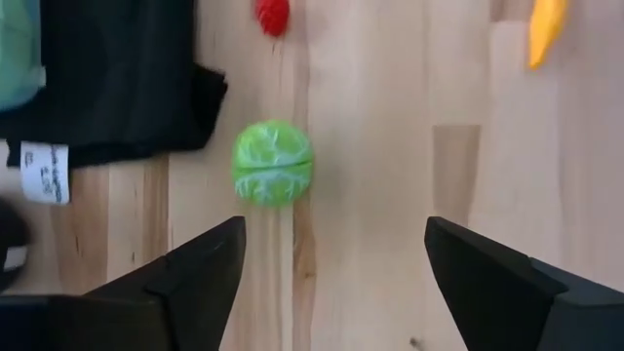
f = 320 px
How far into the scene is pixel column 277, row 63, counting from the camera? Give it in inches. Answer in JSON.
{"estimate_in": 8.6}
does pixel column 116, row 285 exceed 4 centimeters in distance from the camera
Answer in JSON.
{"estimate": true}
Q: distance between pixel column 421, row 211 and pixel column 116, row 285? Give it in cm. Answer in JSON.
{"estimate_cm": 18.6}
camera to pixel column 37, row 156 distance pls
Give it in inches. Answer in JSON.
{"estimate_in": 8.6}
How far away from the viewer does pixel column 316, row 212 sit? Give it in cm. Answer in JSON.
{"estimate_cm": 21.4}
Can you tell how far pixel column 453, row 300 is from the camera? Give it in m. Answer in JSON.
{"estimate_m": 0.090}
